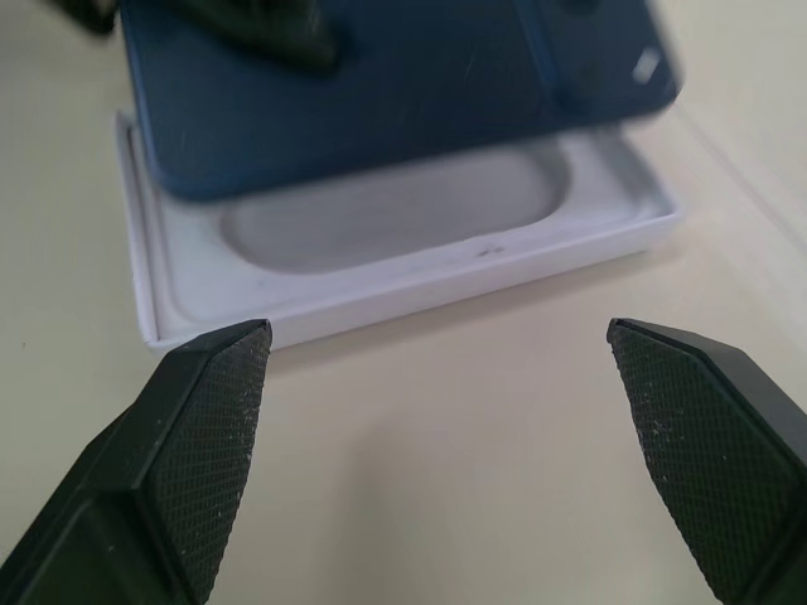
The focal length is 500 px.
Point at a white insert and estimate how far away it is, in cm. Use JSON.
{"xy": [346, 252], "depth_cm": 18.5}
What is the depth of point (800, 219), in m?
0.22
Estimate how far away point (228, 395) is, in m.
0.08
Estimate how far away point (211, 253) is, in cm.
18.1
